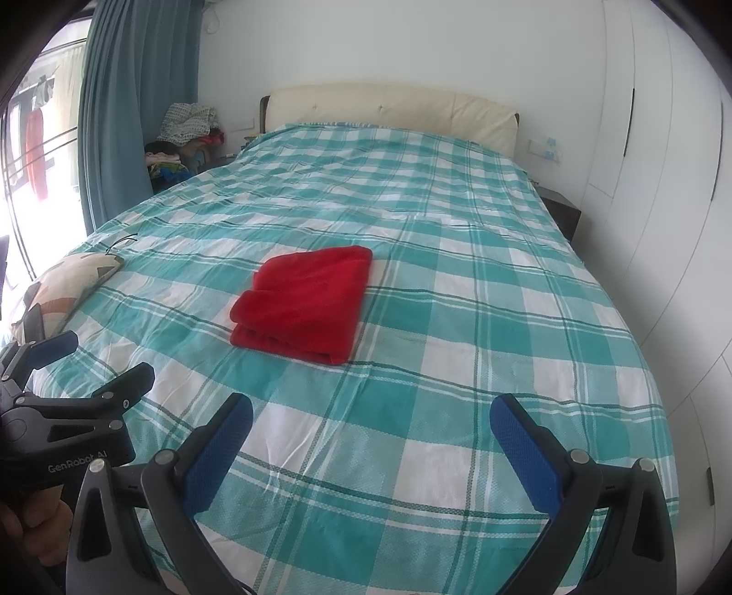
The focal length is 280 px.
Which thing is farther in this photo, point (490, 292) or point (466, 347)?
point (490, 292)

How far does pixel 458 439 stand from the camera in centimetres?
28.7

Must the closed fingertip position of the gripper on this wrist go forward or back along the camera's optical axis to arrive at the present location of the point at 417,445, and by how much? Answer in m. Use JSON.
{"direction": "forward", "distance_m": 0.154}

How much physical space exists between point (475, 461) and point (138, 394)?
310mm

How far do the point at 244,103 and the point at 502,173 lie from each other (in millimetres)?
1914

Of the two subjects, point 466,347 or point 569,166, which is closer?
point 466,347

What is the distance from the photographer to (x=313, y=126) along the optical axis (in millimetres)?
1383

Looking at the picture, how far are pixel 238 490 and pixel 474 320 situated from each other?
0.411 m

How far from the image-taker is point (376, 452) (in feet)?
0.901

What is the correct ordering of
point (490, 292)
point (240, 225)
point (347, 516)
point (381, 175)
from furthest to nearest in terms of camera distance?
point (381, 175), point (240, 225), point (490, 292), point (347, 516)

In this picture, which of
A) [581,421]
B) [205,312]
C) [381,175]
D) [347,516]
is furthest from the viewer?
[381,175]

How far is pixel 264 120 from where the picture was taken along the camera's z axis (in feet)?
5.112

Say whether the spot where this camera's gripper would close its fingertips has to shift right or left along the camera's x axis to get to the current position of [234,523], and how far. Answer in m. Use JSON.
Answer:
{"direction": "left", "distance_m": 0.132}

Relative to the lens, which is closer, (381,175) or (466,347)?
(466,347)

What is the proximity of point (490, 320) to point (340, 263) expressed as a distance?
0.284 metres

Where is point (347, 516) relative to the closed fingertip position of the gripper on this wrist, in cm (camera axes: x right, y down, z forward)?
(-2.2, 15.7, 9.1)

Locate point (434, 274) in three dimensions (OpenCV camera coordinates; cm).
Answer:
(12.5, -7.6, 52.5)

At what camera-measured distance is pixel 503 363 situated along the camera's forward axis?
1.237 ft

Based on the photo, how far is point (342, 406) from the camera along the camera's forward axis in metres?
0.318

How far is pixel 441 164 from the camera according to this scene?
1.225 m

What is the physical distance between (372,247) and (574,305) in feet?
1.445

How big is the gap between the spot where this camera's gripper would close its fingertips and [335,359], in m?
0.244

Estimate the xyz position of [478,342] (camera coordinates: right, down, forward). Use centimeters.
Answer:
(16.7, 4.2, 40.6)

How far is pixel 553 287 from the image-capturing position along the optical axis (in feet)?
1.628

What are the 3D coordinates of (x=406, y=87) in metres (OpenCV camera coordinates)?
(0.226, -1.358, 1.265)

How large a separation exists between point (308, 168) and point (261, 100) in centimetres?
100.9

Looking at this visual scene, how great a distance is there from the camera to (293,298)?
0.418m
